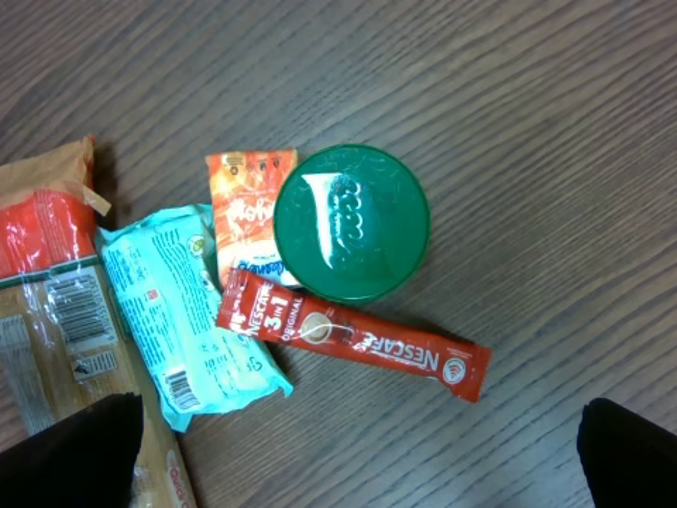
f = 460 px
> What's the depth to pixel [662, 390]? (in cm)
roughly 26.0 centimetres
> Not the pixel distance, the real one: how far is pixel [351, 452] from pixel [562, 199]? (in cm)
roughly 19.8 centimetres
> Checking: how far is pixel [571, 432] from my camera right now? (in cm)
roughly 26.7 centimetres
